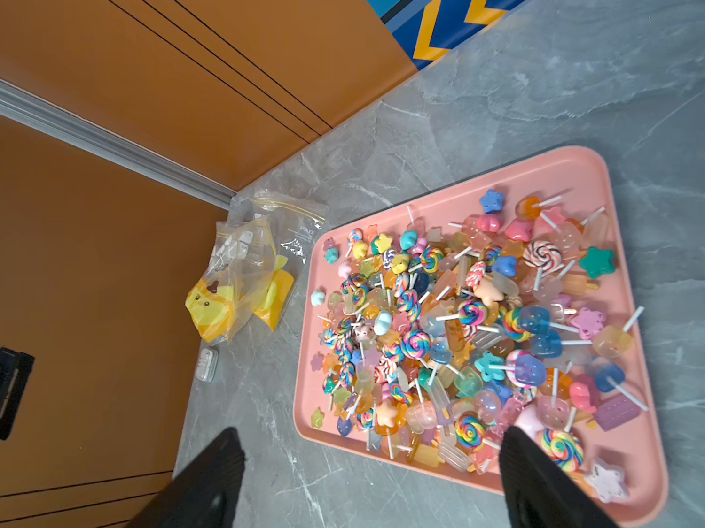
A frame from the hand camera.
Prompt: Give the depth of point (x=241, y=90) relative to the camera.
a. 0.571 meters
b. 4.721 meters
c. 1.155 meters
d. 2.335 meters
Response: a

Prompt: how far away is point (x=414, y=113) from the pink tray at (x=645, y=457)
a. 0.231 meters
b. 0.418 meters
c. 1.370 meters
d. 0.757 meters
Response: b

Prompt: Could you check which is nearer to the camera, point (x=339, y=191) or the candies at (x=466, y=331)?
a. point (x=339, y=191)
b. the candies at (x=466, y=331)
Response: b

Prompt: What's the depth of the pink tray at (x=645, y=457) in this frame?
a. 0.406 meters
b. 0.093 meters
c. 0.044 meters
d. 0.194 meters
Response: d

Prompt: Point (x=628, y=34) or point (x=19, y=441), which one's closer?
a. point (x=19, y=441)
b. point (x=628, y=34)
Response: b

